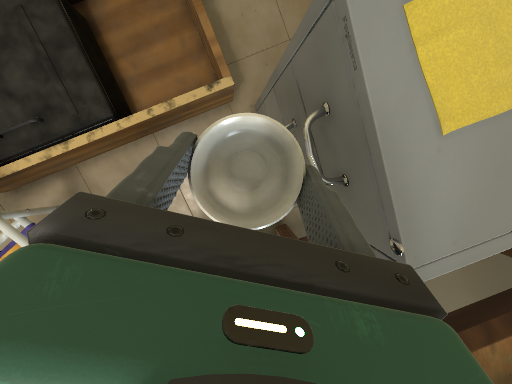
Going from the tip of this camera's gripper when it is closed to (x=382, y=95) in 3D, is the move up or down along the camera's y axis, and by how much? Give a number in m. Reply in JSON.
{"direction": "up", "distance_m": 0.079}

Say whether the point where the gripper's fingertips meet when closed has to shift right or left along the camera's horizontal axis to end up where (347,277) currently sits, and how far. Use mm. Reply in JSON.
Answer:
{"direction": "right", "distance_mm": 32}

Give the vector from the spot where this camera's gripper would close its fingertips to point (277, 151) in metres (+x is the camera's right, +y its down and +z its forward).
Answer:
(0.022, -0.009, -0.002)

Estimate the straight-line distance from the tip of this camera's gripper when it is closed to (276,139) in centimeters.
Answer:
2.8

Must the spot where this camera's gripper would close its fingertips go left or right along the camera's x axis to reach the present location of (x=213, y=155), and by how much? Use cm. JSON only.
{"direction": "left", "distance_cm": 2.5}

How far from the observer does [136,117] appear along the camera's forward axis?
701 millimetres

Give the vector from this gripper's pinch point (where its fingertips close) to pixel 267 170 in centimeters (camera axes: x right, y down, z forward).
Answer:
(1.5, 0.5, 0.4)

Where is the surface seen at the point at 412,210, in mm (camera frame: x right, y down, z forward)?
(178, 21, 280)

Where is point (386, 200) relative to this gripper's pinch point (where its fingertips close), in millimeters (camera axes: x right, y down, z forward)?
(158, 31, 102)

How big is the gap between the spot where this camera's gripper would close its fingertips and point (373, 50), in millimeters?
184

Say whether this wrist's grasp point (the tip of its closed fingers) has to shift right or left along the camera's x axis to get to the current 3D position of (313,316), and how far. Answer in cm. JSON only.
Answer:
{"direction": "right", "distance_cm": 1.9}

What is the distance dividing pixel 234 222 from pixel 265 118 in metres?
0.074

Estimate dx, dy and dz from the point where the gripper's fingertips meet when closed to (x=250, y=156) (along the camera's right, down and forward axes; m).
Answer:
(0.002, -0.006, 0.001)

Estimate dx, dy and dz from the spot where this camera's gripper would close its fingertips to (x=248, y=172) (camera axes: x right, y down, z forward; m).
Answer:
(0.000, 0.006, 0.003)

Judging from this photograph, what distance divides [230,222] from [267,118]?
2.94 inches

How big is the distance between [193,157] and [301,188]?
0.076 metres

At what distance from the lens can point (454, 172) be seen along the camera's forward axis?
0.912ft

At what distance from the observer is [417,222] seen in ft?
0.927

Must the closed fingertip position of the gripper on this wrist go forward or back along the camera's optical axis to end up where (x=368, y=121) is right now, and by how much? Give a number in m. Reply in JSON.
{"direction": "forward", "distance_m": 0.084}

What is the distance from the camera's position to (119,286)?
48 millimetres
